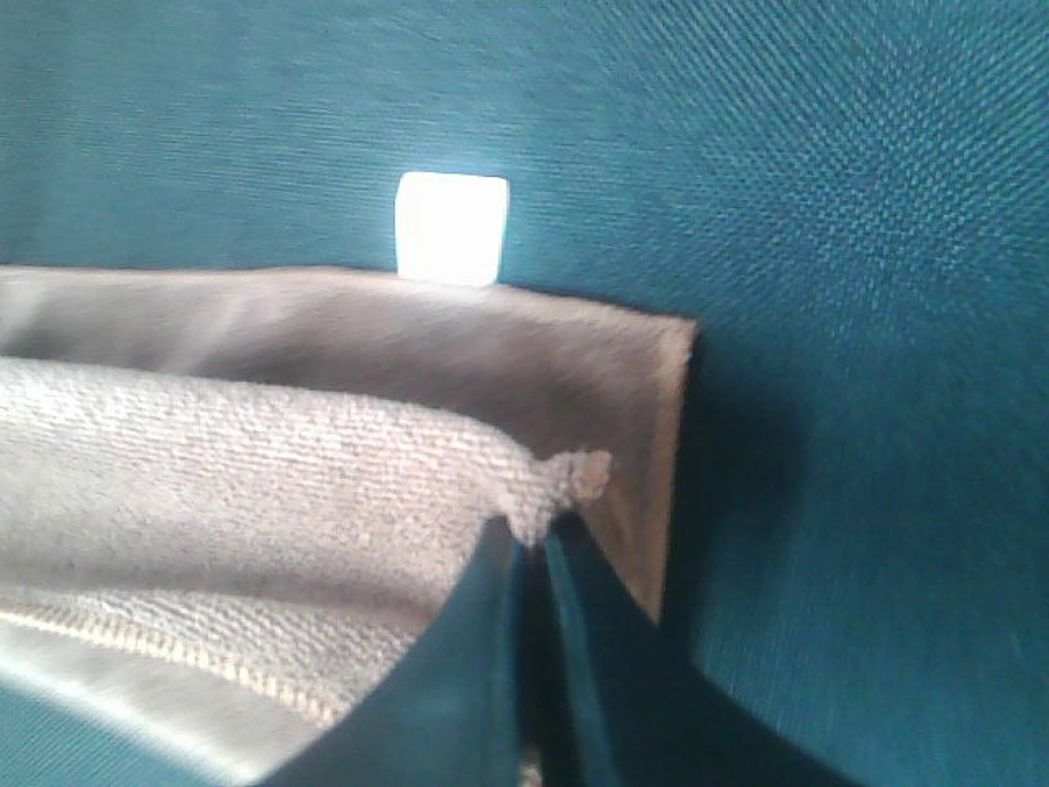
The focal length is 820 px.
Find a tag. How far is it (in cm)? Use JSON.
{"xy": [451, 227], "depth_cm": 19.1}
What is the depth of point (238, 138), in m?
0.225
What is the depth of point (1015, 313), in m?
0.145
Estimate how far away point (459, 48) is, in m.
0.192
